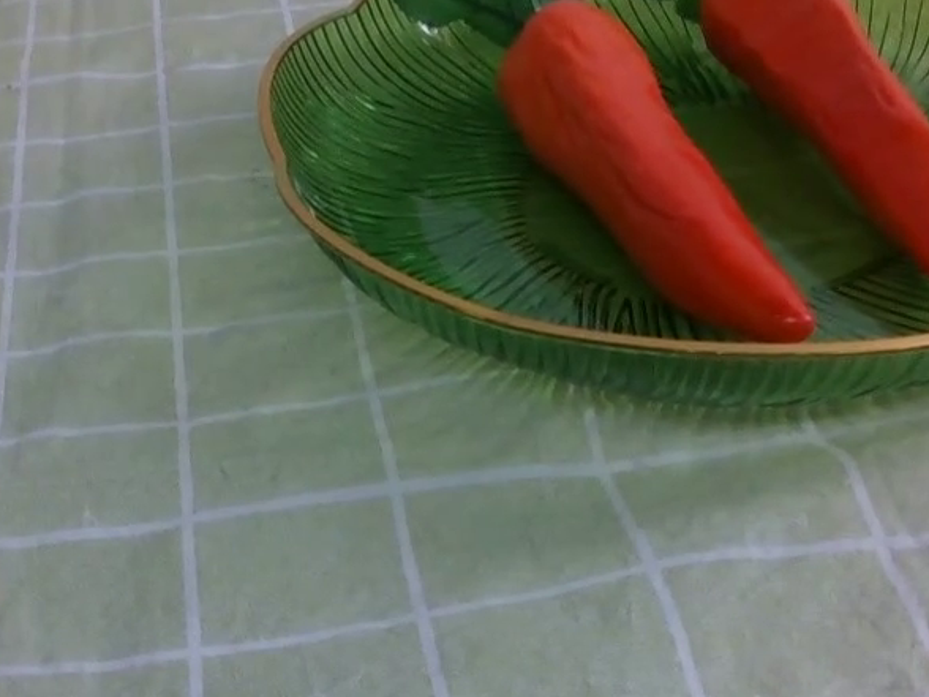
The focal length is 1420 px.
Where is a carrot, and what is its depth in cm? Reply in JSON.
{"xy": [580, 92], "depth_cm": 38.7}
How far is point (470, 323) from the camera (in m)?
0.32
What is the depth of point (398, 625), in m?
0.29
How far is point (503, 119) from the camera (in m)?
0.44
